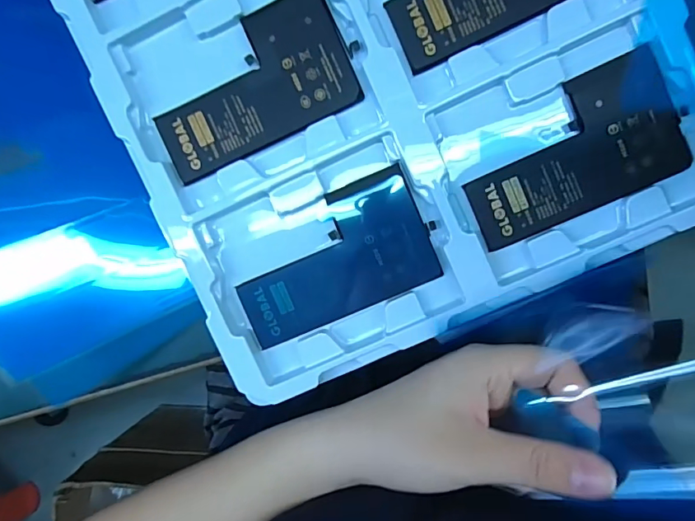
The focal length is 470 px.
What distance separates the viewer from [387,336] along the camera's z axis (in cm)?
25.2

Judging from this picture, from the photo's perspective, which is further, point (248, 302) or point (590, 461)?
point (248, 302)

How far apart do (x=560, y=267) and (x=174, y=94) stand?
22.4 cm

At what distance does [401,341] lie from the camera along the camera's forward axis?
0.819 feet

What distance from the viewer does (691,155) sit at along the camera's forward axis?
237mm

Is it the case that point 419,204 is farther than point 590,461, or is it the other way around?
point 419,204

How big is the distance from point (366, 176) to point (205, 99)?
0.312ft

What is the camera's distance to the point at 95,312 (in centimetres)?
26.6

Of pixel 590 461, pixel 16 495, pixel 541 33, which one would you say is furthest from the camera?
pixel 16 495

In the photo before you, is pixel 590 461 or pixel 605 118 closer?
pixel 590 461

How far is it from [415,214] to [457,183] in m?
0.03

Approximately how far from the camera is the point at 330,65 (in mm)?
244

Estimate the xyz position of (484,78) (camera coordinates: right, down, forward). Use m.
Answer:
(0.069, -0.092, 0.237)

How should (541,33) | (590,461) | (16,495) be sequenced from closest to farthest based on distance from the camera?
(590,461), (541,33), (16,495)

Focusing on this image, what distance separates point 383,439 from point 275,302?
0.09 metres

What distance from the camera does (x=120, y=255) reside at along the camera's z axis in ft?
0.88

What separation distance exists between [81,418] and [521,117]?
1150mm

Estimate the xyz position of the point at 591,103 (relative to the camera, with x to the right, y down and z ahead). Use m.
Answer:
(0.124, -0.080, 0.238)

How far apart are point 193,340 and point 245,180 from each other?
4.19 inches

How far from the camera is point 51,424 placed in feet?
3.38

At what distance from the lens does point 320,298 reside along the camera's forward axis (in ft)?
0.84

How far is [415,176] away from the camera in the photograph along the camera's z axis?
244 millimetres

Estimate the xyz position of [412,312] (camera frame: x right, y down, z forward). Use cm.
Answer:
(3.5, 2.8, 25.2)
